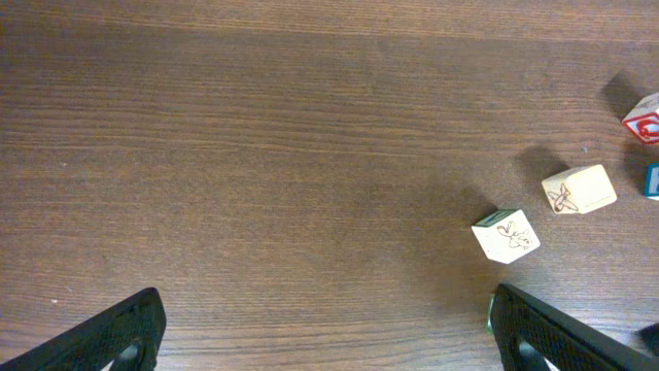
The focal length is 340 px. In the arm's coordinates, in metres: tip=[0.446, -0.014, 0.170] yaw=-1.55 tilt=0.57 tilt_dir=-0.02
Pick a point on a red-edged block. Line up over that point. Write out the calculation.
Red-edged block: pixel (642, 120)
Spot straight below the gripper: (323, 252)
Gap right in the image ≈ 0.263 m
Gap up in the image ≈ 0.111 m
Image right, in the arm's axes = (cos(yaw), sin(yaw)) = (cos(-1.55), sin(-1.55)) = (0.021, -1.000)
Image up, in the arm's axes = (-sin(yaw), cos(yaw)) = (1.000, 0.021)
Move = gap right * image right + gap up * image up = 0.263 * (0.021, -1.000) + 0.111 * (1.000, 0.021) = (0.117, -0.261) m
Goal = tip + move = (0.446, -0.014) + (0.117, -0.261) = (0.563, -0.275) m
Distance to move = sqrt(0.117^2 + (-0.261)^2) = 0.286 m
Lined up already (within 0.02 m)? 0.286 >= 0.02, so no
